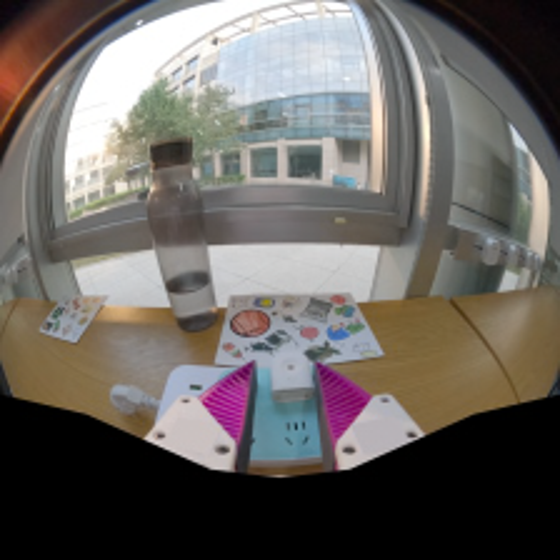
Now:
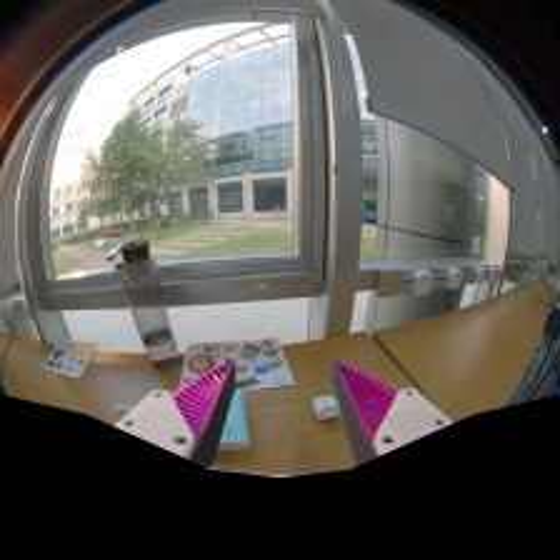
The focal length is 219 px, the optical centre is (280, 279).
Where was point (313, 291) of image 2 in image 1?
[393, 239]
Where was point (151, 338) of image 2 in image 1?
[180, 284]
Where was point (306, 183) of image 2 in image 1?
[391, 113]
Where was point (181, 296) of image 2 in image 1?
[226, 230]
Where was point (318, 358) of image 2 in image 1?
[404, 323]
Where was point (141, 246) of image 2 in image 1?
[181, 143]
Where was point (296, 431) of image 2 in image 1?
hidden
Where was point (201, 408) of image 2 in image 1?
on the gripper
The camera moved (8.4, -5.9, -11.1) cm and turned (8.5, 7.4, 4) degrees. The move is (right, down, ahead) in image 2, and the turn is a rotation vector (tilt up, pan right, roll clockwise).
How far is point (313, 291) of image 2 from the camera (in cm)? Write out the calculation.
Same point in image 1: (393, 239)
Lens distortion: too large to triangulate
Estimated depth ≈ 51.5 cm
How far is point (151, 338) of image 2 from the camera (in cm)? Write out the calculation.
Same point in image 1: (180, 284)
Lens distortion: too large to triangulate
Estimated depth ≈ 34.0 cm
